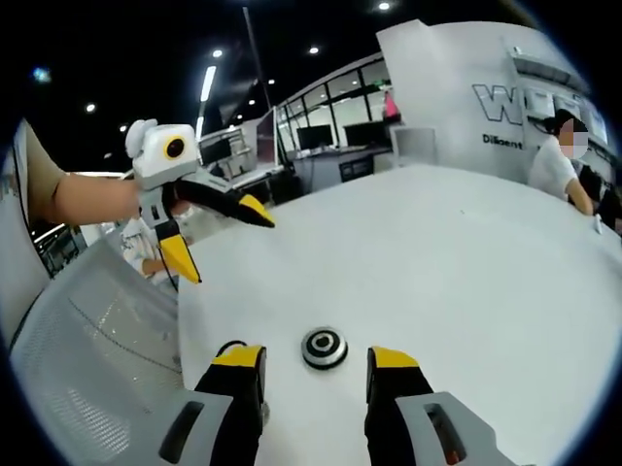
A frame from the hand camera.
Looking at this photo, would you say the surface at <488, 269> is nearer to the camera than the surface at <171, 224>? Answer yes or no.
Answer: No.
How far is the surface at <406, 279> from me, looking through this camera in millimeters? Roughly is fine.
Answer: 251 mm.
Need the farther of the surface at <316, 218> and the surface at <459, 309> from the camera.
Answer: The surface at <316, 218>.
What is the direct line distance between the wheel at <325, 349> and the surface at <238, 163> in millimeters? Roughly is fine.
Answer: 4292 mm.
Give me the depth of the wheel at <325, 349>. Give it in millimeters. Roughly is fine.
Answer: 165 mm.
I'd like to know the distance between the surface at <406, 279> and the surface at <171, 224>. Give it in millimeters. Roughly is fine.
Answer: 280 mm.
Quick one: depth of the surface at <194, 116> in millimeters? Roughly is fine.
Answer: 3026 mm.
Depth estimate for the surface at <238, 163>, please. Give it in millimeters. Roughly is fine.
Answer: 3758 mm.
